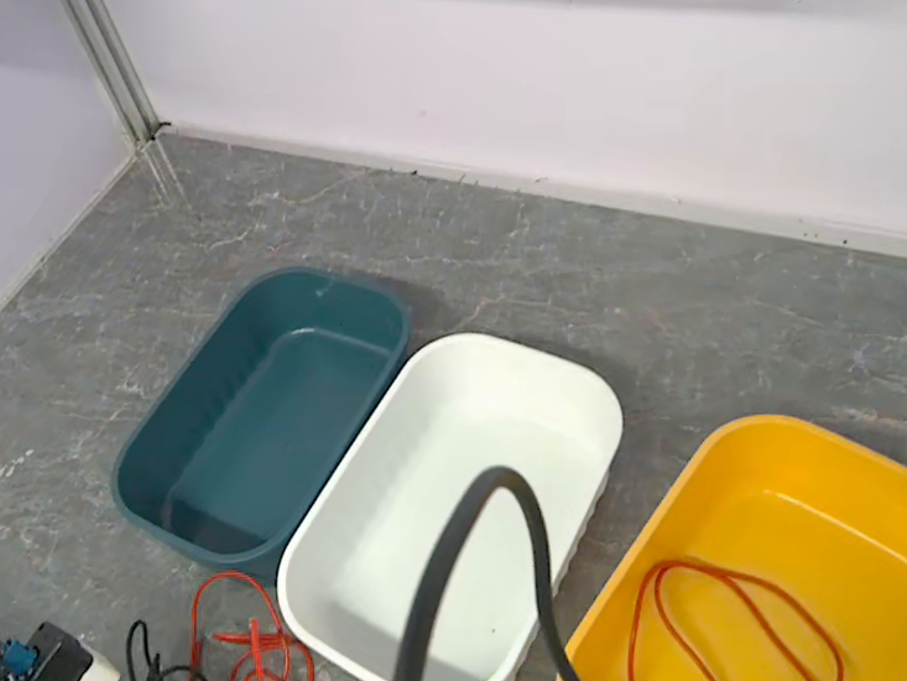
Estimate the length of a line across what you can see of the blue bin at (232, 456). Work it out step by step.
True size: about 24.4 cm
Opposite edges: (178, 551), (338, 277)
Apparent size = sqrt((338 - 178)^2 + (551 - 277)^2) = 317 px
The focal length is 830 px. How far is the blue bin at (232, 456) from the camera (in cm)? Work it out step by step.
Depth = focal length * true size / apparent size = 830 * 24.4 / 317 = 63.9 cm
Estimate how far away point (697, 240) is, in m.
0.720
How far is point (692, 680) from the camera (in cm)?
49.9
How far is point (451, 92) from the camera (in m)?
0.812
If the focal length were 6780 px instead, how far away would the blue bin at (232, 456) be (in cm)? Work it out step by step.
Depth = focal length * true size / apparent size = 6780 * 24.4 / 317 = 521.9 cm
